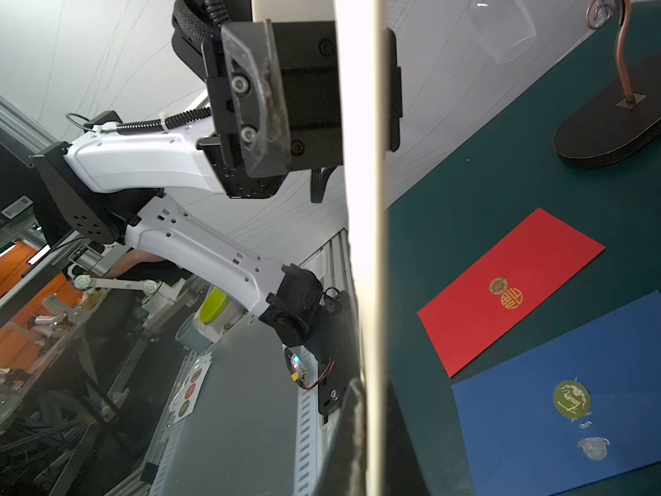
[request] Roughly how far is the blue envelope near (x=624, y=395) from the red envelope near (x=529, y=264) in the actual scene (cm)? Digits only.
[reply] 16.0
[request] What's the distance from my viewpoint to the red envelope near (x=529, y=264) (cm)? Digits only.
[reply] 40.8
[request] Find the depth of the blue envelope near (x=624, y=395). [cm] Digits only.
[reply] 27.0
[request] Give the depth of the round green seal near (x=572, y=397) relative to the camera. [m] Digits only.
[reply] 0.293
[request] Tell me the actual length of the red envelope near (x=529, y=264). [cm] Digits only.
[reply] 21.7
